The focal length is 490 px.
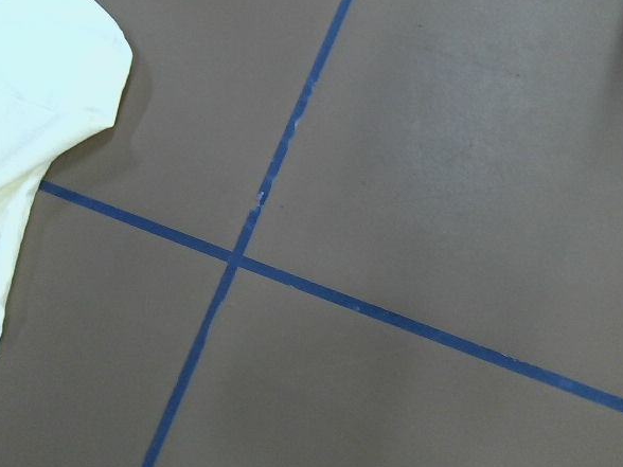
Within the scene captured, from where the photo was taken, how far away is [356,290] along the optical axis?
1.333 ft

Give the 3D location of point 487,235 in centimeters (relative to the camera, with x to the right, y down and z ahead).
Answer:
(14.7, 0.2, 40.7)

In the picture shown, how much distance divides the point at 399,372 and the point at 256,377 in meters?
0.12

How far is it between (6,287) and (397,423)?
0.35 m

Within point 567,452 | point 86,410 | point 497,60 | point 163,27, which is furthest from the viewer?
point 163,27

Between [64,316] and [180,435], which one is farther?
[64,316]

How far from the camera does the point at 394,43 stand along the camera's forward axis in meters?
0.46

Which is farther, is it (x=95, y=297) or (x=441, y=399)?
(x=95, y=297)

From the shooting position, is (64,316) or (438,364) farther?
(64,316)

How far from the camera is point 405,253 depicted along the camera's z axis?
0.41 metres

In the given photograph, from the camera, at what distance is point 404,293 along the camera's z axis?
0.40 m

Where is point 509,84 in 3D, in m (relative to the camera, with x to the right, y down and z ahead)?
(0.177, -0.134, 0.437)

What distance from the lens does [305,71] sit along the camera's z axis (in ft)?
1.50

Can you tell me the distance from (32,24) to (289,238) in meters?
0.35

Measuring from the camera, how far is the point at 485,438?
1.220 feet

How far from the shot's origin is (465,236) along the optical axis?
40.9 cm

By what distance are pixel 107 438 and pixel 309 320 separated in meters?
0.19

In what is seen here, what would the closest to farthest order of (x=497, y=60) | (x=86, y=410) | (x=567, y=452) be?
(x=567, y=452) → (x=86, y=410) → (x=497, y=60)

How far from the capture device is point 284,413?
0.39 metres

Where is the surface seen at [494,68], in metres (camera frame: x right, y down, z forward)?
(0.166, -0.150, 0.442)

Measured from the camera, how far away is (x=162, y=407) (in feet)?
1.31

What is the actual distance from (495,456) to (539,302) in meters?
0.12

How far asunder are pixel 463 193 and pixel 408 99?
3.94 inches
